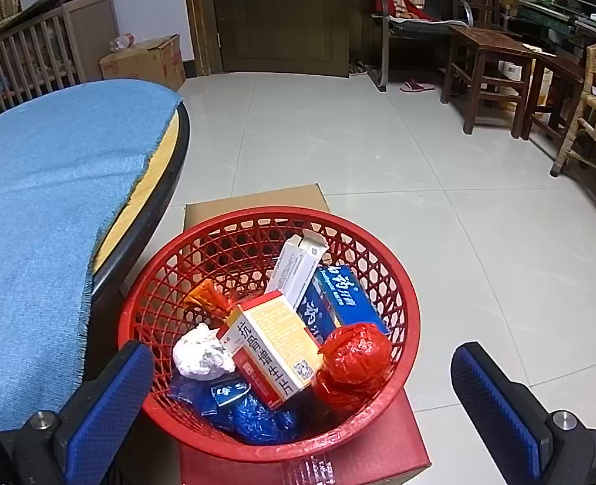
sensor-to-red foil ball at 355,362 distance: 23 cm
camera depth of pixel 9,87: 167 cm
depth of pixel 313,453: 20 cm
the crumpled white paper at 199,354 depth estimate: 29 cm
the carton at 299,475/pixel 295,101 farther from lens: pixel 295,101
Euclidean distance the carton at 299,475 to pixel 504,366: 71 cm
